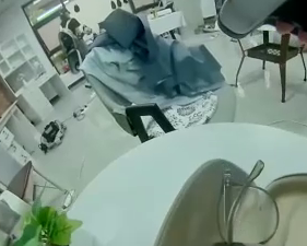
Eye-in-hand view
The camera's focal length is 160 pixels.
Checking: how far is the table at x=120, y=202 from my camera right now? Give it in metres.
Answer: 0.225 metres
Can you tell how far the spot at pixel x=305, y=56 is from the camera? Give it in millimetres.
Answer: 1576 millimetres
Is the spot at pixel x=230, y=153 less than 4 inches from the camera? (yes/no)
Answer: no
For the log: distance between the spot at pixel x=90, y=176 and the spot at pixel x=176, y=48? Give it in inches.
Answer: 46.9 inches
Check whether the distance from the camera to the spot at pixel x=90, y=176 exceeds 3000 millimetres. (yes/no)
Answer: no
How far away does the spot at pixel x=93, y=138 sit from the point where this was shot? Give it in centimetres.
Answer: 190.7 centimetres
